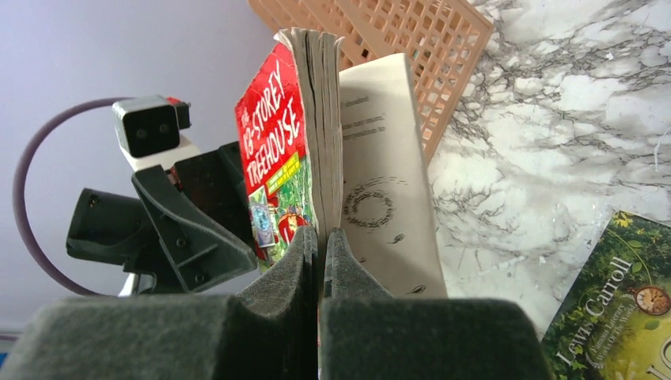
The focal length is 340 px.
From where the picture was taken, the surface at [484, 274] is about 40.1 centimetres away.
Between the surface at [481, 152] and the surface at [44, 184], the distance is 69.6 centimetres.
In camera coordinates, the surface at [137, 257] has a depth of 32.5 centimetres.
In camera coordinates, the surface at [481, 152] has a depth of 44.9 centimetres.
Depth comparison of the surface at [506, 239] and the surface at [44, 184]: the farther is the surface at [44, 184].
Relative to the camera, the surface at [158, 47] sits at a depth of 60.0 centimetres.
